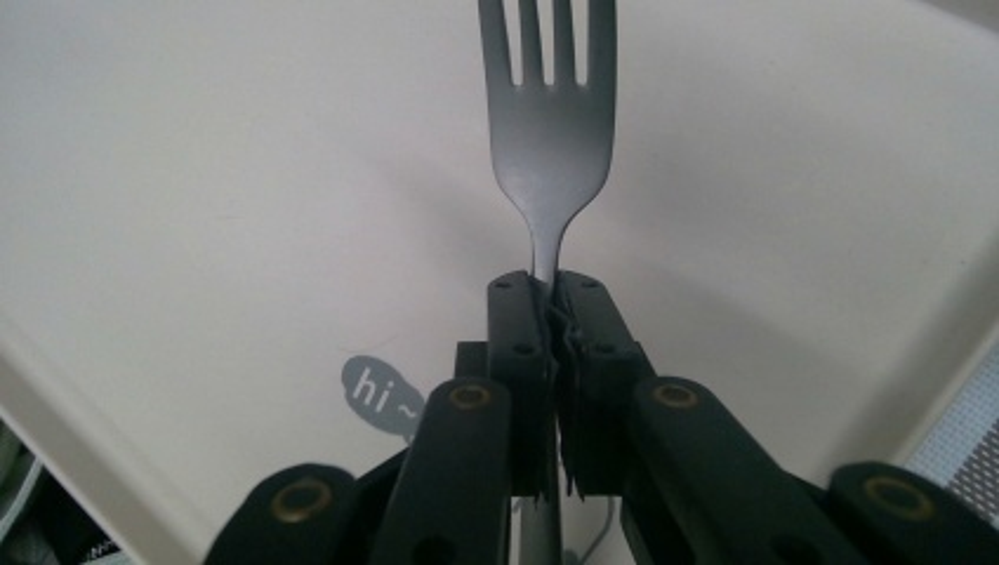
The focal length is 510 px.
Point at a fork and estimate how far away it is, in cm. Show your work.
Pixel: (550, 118)
Edge pixels: (490, 151), (610, 143)
Size in pixels = sqrt((610 - 490)**2 + (151 - 143)**2) = 120 px
Physical size ~ 2.2 cm
Depth = focal length * physical size / size in pixels = 510 * 2.2 / 120 = 9.3 cm
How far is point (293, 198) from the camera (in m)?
0.172
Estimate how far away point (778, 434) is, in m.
0.133
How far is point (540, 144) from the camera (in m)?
0.091
